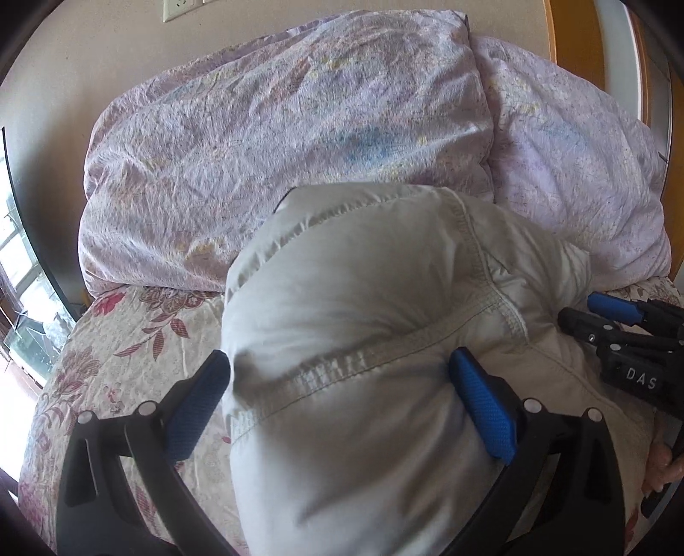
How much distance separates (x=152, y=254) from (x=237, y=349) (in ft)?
0.773

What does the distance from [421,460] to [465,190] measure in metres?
0.246

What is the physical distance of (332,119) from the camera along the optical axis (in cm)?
22.0

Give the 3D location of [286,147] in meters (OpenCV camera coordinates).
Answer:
(-0.053, -0.130, 0.232)

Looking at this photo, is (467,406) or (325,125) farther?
(325,125)

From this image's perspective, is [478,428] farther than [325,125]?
No

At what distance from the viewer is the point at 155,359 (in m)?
0.211

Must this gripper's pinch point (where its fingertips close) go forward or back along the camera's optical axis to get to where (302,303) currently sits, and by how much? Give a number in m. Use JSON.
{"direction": "back", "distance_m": 0.027}

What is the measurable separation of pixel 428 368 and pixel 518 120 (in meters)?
0.310

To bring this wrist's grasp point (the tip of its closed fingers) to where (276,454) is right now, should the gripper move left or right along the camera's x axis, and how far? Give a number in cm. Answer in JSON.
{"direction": "left", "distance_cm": 2.2}

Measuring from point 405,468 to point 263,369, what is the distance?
6.7cm

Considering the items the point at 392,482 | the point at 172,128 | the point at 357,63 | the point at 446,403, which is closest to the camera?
the point at 392,482

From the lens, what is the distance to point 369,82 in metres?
0.207

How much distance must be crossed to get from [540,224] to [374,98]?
0.776ft

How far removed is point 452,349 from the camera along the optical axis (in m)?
0.111

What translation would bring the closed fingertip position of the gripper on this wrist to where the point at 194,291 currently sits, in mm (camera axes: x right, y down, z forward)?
(-177, -20, 153)

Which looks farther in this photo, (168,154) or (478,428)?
(168,154)

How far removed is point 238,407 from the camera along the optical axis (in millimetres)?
95

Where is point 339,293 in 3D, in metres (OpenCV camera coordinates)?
(-0.001, 0.005, 0.103)

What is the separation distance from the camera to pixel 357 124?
0.216 m

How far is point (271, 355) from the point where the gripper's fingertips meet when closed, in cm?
4.1

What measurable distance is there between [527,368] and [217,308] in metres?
0.274

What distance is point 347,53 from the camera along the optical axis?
0.641ft

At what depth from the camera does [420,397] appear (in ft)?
0.302

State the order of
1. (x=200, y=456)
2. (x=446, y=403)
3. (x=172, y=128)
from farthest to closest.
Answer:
(x=172, y=128) → (x=200, y=456) → (x=446, y=403)

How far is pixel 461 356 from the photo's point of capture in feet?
0.324

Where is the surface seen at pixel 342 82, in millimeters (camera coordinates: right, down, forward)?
(2, -197, 208)
